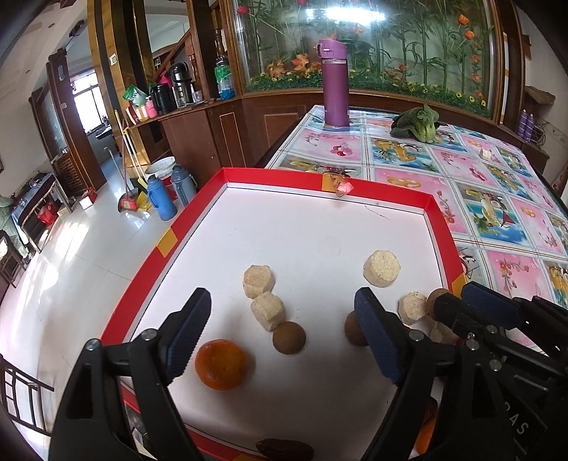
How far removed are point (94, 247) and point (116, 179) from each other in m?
1.569

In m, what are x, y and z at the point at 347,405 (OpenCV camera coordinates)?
(0.040, 0.106, 0.100)

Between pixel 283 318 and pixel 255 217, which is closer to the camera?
pixel 283 318

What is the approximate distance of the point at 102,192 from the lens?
2.277 meters

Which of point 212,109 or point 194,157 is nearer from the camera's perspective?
point 212,109

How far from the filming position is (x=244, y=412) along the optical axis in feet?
0.330

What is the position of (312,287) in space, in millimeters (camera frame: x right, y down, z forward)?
(24, 42, 166)

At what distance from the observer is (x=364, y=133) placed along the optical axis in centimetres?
42.6

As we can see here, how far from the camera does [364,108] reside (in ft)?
1.894

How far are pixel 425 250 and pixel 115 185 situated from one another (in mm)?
3277

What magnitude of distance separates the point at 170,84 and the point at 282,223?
173.2 centimetres

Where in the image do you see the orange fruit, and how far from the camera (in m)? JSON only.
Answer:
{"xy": [221, 365], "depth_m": 0.102}

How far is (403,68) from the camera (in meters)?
0.880

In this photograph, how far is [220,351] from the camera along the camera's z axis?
0.352 ft

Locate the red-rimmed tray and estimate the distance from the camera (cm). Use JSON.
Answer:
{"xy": [198, 209], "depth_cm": 22.6}

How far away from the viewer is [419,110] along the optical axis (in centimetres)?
33.3

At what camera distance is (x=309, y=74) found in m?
1.056

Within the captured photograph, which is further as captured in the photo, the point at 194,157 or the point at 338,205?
the point at 194,157

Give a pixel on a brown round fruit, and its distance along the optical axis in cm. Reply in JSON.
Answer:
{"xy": [289, 338], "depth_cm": 12.4}

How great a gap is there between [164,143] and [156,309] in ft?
6.820
